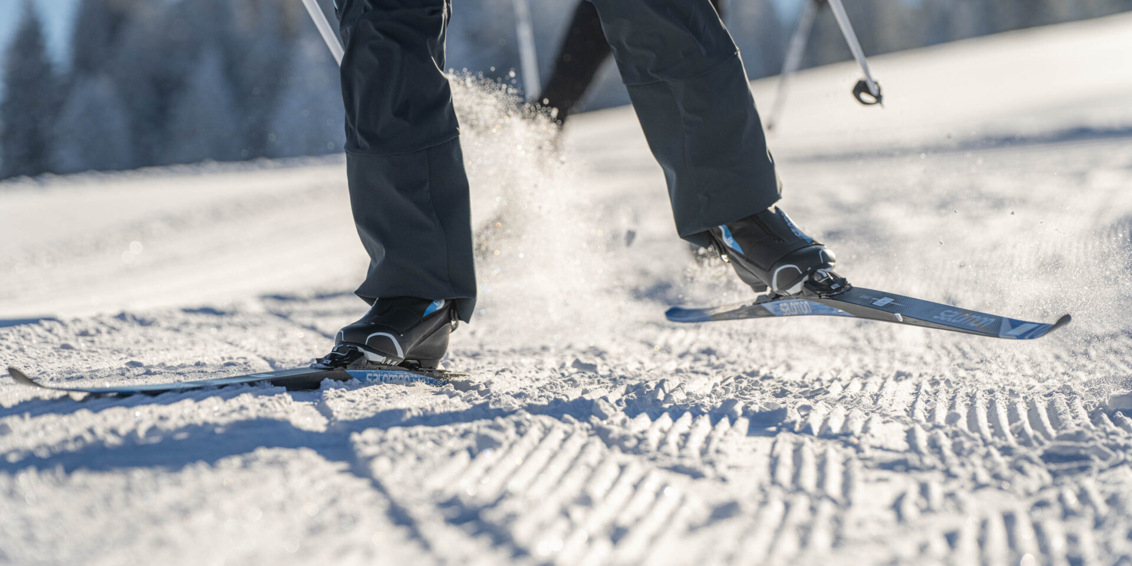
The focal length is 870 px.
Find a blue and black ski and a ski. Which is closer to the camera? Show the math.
Blue and black ski: at (875, 311), depth ≈ 179.7 cm
Ski: at (266, 376), depth ≈ 160.2 cm
Compare the depths: 160.2 < 179.7
Closer to the camera: ski
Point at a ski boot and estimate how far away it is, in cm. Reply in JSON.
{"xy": [777, 256], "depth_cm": 185.9}
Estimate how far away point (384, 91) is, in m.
1.697
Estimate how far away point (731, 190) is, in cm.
183.7
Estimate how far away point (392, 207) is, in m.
1.719
